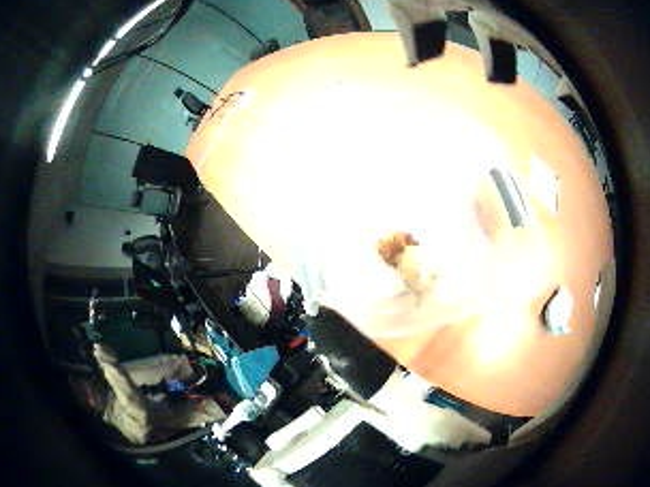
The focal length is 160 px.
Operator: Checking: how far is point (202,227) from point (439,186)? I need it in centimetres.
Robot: Roughly 322.0 centimeters in a straight line.
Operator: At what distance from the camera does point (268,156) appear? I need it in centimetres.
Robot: It's about 61.6 centimeters away.
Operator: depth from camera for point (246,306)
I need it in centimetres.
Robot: About 113.9 centimeters.
